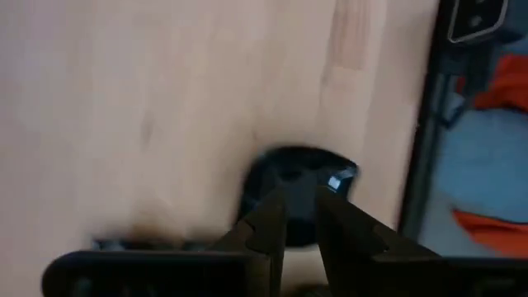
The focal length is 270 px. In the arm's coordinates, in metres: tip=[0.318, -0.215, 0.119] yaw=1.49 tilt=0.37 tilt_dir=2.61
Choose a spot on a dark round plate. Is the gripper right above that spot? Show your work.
Dark round plate: at (294, 186)
Going straight down, the gripper lands at: (257, 172)
Offset right in the image ~ 0.029 m
Offset up in the image ~ -0.011 m
Image right, in the arm's axes = (cos(yaw), sin(yaw)) = (cos(1.49), sin(1.49)) = (0.081, 0.997)
Image up, in the arm's axes = (-sin(yaw), cos(yaw)) = (-0.997, 0.081)
Move = offset right * image right + offset up * image up = 0.029 * (0.081, 0.997) + (-0.011) * (-0.997, 0.081) = (0.013, 0.028) m
Target = tip + move = (0.318, -0.215) + (0.013, 0.028) = (0.331, -0.187) m
Length of the move = sqrt(0.013**2 + 0.028**2) = 0.031 m
Lined up (within 0.02 m)? 0.031 >= 0.02, so no
